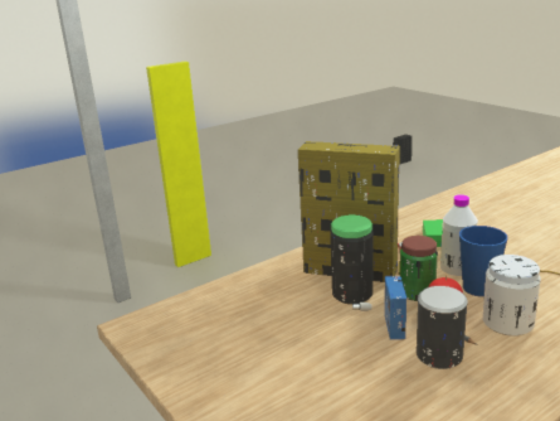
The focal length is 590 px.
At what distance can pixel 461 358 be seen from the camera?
3.002ft

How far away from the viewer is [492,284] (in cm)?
96.3

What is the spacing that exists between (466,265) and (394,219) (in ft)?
0.510

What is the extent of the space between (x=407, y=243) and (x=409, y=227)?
32.4 cm

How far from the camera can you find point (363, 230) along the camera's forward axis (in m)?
1.042

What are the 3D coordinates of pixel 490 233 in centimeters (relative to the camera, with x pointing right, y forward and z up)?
(40.1, 111.1, -4.5)

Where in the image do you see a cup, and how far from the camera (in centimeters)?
[478, 255], 105.3 centimeters

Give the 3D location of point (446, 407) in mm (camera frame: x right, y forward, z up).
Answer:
(238, 836, -281)

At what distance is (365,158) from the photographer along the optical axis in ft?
3.535

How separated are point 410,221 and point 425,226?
10.0 centimetres

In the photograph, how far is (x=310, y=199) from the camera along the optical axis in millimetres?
1150

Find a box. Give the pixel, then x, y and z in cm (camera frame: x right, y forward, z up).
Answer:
(349, 193), at (13.2, 111.6, 3.2)

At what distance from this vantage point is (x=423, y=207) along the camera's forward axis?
149.5 centimetres

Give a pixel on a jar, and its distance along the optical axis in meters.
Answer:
(418,265), 1.059 meters

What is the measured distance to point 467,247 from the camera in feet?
3.487

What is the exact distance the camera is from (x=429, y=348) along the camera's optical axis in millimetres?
903
